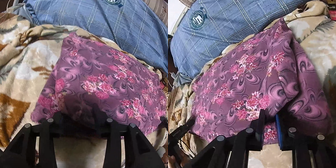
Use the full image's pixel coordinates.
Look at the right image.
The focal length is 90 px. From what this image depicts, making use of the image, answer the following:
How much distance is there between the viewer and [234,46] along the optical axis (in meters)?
0.389

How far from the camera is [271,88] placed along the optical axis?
0.117m

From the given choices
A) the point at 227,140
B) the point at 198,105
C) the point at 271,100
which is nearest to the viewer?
the point at 227,140

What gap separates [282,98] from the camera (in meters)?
0.102

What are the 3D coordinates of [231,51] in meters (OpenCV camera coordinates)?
(-0.065, -0.099, 0.276)

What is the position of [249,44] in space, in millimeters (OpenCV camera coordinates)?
(-8, -101, 229)

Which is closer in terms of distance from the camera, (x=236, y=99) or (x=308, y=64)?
(x=308, y=64)

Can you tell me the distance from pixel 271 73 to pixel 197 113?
0.277m

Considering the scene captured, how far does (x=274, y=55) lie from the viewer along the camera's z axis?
0.139m

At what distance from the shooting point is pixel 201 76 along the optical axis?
0.420 meters

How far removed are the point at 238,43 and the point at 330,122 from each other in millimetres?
430

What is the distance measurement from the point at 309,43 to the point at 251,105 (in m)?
0.157

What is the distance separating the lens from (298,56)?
0.426 feet

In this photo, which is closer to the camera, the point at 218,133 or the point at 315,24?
the point at 218,133

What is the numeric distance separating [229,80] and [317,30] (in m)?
0.232

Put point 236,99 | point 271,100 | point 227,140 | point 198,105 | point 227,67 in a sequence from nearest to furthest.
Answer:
point 227,140
point 271,100
point 236,99
point 227,67
point 198,105

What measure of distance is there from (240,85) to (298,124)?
0.120m

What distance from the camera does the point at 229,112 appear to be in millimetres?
163

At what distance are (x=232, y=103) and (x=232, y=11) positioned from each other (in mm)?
401

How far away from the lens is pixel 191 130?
8.64 inches

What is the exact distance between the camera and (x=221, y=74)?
24.6cm

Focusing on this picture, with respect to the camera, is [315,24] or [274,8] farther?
[274,8]

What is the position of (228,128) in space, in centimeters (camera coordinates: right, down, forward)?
(-4.2, 7.4, 14.4)
